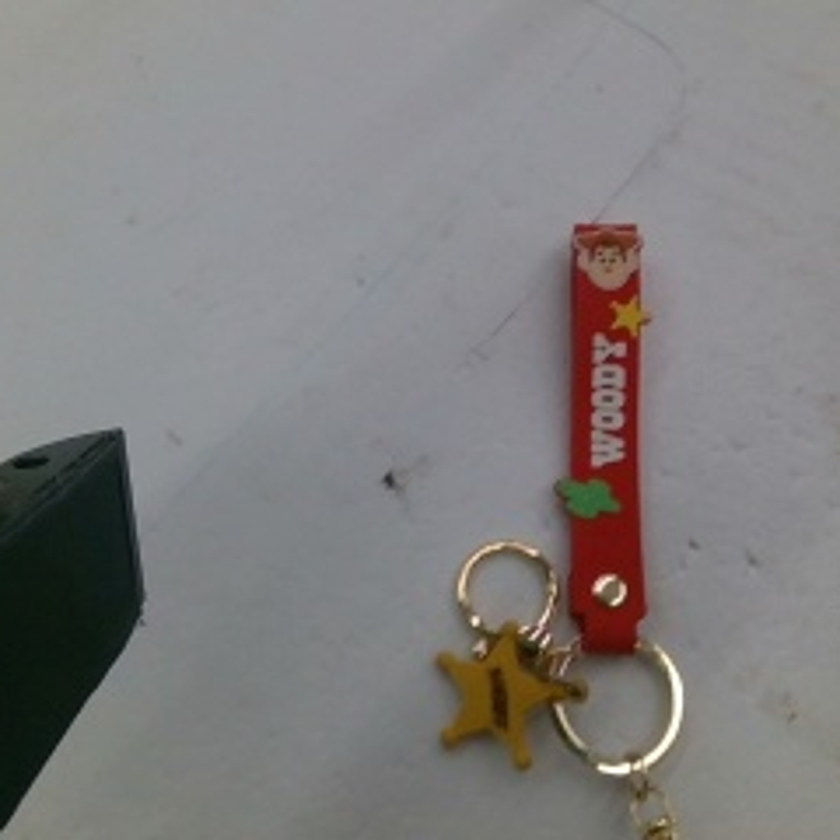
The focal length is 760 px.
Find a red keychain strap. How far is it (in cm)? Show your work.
Location: (600, 484)
Edge pixels: (602, 225), (602, 652)
Span in pixels = 652 - 225 = 427 px
Physical span ≈ 10.7 cm
Depth = focal length * physical span / span in pixels = 760 * 10.7 / 427 = 19.0 cm
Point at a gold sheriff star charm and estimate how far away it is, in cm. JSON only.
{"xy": [502, 687], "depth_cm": 16.6}
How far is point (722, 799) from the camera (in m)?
0.162
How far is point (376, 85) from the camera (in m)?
0.238
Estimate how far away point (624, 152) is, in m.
0.226
